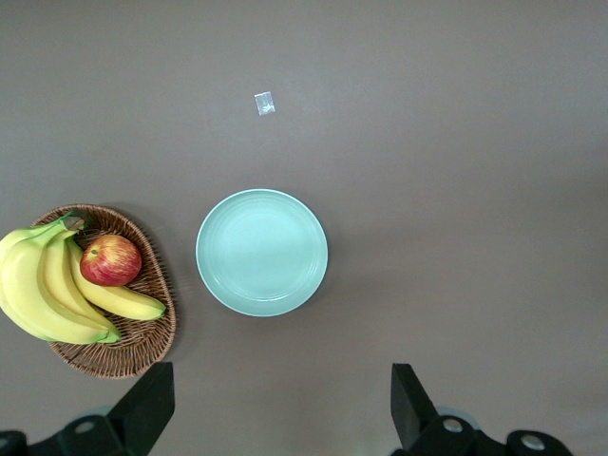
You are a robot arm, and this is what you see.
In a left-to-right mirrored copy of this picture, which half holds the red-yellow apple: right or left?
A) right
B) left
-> A)
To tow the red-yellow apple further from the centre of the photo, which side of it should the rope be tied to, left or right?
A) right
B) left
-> B)
